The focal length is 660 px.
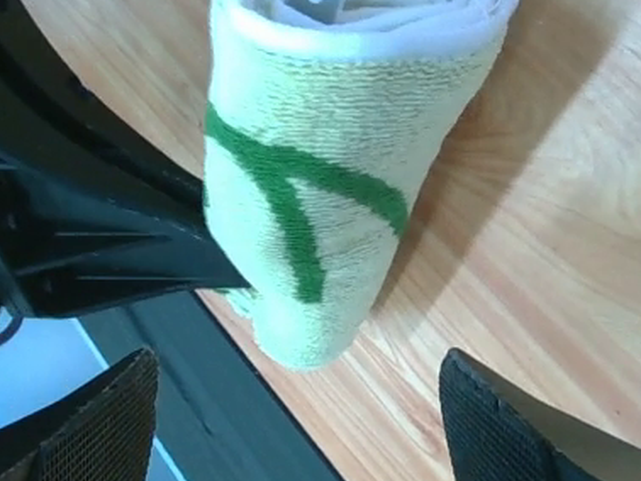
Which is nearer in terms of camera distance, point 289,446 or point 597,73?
point 597,73

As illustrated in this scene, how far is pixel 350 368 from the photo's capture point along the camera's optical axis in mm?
254

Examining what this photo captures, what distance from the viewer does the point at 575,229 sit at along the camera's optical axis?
6.85 inches

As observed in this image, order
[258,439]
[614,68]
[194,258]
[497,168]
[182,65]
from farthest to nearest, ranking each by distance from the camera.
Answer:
1. [258,439]
2. [182,65]
3. [194,258]
4. [497,168]
5. [614,68]

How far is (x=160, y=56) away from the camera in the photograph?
291 millimetres

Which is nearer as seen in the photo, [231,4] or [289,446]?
[231,4]

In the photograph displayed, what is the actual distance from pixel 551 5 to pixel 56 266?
6.52 inches

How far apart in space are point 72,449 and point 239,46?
84mm

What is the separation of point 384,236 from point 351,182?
27 mm

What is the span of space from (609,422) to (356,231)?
89 mm

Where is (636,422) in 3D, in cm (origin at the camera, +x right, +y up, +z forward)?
(8.5, -4.9, 17.4)

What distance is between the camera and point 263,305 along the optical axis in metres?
0.20

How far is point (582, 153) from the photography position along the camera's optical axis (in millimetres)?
168

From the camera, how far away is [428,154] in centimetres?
16.3

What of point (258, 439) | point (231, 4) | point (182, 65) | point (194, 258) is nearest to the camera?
point (231, 4)

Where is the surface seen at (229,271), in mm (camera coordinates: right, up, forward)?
(-30, -10, 214)

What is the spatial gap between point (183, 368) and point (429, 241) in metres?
0.18

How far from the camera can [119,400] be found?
0.376ft

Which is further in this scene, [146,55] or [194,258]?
[146,55]

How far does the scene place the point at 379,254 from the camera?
0.18 m

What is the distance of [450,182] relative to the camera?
0.20 m

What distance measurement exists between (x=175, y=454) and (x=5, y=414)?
0.36 m

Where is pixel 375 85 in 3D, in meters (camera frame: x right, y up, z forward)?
(0.011, 0.031, 0.135)
